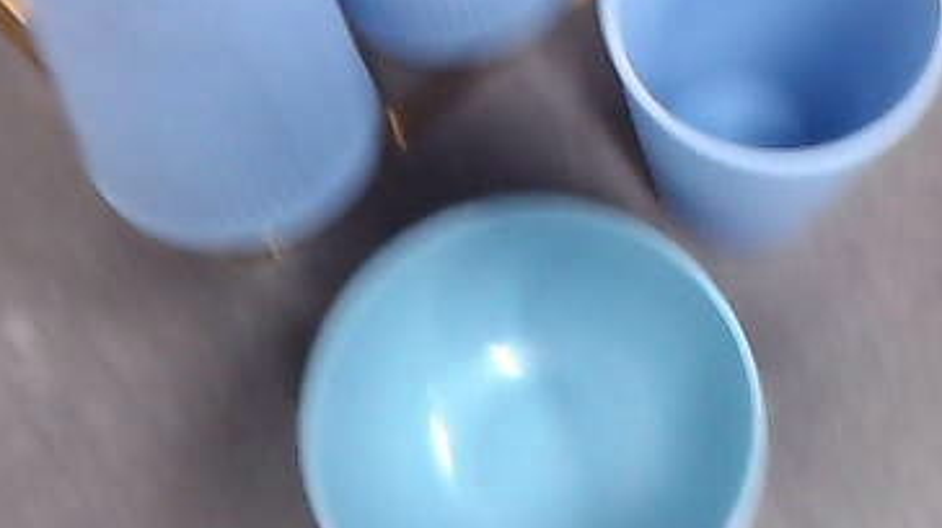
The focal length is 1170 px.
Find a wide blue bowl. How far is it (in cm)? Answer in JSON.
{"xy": [536, 436], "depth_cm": 35.8}
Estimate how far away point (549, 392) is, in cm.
36.1
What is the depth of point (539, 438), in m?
0.357
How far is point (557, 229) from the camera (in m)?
0.329
